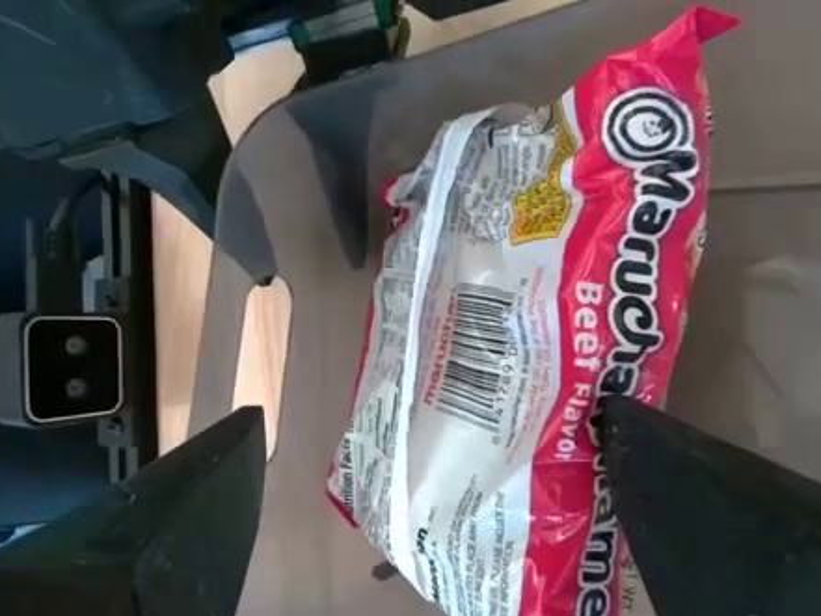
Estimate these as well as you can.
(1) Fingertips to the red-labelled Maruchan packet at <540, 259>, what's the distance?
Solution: Around 0.04 m to the red-labelled Maruchan packet at <540, 259>.
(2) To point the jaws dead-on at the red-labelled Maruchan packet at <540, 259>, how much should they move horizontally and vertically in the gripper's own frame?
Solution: To line the gripper up with the red-labelled Maruchan packet at <540, 259> in its own frame, it should move 0.02 m right and 0.03 m up.
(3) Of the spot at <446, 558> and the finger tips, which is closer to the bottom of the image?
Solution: The spot at <446, 558> is nearer the bottom of the image than the finger tips.
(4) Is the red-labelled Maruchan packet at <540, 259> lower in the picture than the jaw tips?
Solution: No.
